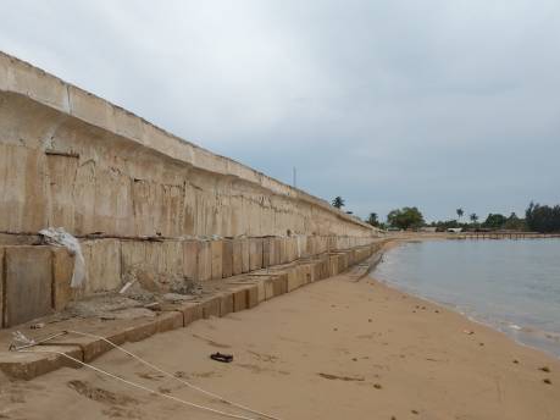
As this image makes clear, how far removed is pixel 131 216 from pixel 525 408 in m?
4.50

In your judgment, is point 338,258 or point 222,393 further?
point 338,258

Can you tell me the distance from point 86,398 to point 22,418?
0.51m

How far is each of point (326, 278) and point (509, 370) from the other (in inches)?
326

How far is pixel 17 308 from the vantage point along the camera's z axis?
4.06m

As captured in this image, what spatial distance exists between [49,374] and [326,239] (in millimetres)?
17854

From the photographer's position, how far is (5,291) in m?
3.93

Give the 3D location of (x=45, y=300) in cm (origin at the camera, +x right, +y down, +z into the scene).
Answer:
(-189, 73, 441)

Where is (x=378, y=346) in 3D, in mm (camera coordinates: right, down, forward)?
(1236, 1707, 7070)

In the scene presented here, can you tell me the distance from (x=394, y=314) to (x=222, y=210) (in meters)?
3.81

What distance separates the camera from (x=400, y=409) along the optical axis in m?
4.52

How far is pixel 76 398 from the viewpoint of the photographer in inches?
119

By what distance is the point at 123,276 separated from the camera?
5.88 meters

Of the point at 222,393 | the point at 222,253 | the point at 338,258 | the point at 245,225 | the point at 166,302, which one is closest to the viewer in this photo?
the point at 222,393

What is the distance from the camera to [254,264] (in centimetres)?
1075

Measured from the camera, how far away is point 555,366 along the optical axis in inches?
303

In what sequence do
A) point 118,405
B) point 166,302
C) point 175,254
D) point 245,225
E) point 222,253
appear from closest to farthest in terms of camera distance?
point 118,405, point 166,302, point 175,254, point 222,253, point 245,225

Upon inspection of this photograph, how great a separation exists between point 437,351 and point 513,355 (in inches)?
55.1

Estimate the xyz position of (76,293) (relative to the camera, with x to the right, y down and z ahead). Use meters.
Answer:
(-1.82, 0.75, 4.90)

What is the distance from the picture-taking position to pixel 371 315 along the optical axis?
974 centimetres

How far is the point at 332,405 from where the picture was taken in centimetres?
419

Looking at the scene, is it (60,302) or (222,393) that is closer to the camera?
(222,393)

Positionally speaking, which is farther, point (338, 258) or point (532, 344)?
point (338, 258)
